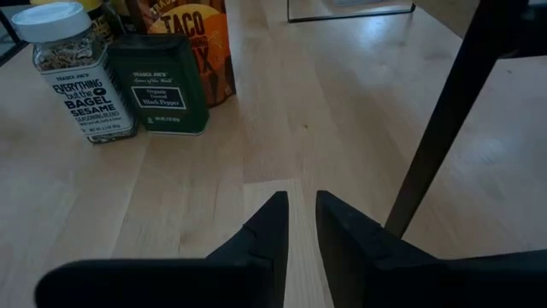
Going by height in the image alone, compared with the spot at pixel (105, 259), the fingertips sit higher.
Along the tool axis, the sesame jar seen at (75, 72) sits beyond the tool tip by 12 cm.
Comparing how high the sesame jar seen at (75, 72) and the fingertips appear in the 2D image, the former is higher.
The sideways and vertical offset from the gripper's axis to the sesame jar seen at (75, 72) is 16 cm left and 4 cm up.
